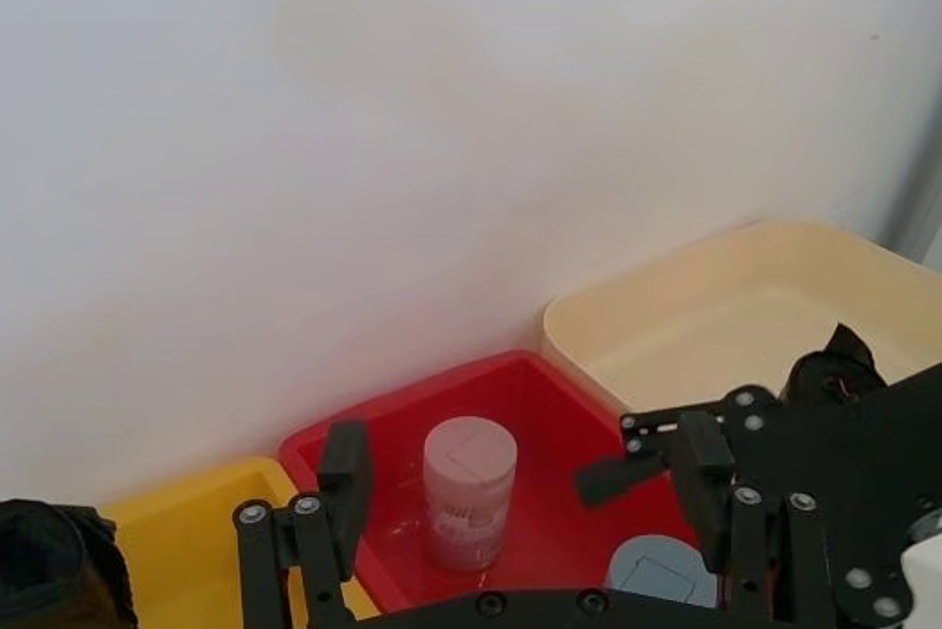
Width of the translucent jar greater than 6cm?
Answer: No
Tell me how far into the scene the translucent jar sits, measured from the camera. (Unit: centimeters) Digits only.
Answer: 37
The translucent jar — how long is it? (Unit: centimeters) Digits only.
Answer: 9
